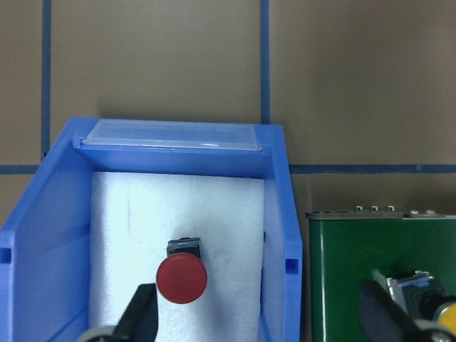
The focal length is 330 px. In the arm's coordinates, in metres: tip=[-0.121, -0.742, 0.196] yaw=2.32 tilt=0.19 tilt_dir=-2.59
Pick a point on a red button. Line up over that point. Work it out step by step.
Red button: at (181, 273)
Spot straight below the gripper: (238, 243)
Gap right in the picture ≈ -0.046 m
Gap up in the picture ≈ -0.010 m
Picture right, in the arm's axes = (cos(yaw), sin(yaw)) = (cos(2.32), sin(2.32)) = (-0.681, 0.732)
Picture up, in the arm's axes = (-sin(yaw), cos(yaw)) = (-0.732, -0.681)
Move = gap right · picture right + gap up · picture up = -0.046 · (-0.681, 0.732) + (-0.010) · (-0.732, -0.681) = (0.039, -0.027) m
New position = tip + move = (-0.121, -0.742) + (0.039, -0.027) = (-0.082, -0.769) m
Length of the move = √(0.039² + (-0.027)²) = 0.047 m
Lined up before the move (within 0.02 m)? 0.047 ≥ 0.02, so no
